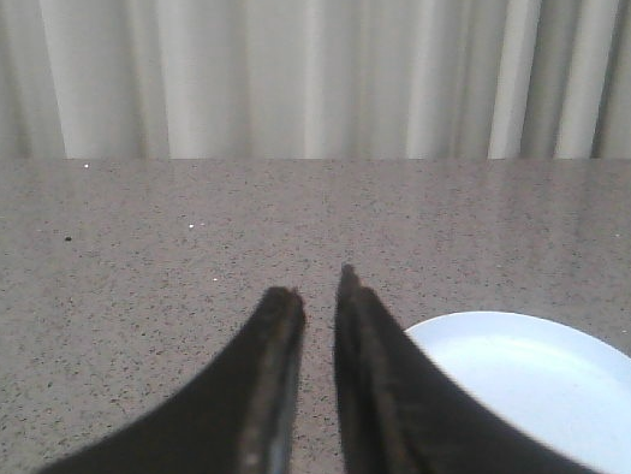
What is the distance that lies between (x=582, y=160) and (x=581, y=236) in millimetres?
201

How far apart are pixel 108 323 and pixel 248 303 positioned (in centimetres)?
10.4

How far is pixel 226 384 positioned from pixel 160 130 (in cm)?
70.4

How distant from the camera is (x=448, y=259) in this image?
0.524 meters

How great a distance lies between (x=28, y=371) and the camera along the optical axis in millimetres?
409

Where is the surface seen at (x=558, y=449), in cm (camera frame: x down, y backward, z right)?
(12.0, -34.7, 13.8)

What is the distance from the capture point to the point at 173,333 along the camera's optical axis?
1.446ft

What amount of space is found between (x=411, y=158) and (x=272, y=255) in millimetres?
284

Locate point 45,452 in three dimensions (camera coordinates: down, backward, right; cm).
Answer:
(12.2, -35.0, -15.4)

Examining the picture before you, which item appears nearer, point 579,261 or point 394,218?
point 579,261

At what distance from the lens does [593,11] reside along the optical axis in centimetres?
65.5

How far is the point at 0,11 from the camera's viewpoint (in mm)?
687

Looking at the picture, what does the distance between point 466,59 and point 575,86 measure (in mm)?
135

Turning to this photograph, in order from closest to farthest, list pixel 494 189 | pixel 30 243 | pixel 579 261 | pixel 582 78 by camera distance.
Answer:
pixel 579 261 → pixel 30 243 → pixel 494 189 → pixel 582 78

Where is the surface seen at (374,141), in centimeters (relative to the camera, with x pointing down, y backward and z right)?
(-12.2, -74.5, 7.5)

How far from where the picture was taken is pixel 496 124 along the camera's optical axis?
723mm

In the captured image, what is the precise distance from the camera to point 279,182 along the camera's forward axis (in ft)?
2.228

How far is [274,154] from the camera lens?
75.5 centimetres

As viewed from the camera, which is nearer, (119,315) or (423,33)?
(119,315)

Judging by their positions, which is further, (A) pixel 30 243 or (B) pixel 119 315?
(A) pixel 30 243

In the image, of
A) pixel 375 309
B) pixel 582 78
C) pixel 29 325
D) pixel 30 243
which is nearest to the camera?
pixel 375 309

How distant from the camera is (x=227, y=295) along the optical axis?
1.582 ft

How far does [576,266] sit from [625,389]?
0.154 m
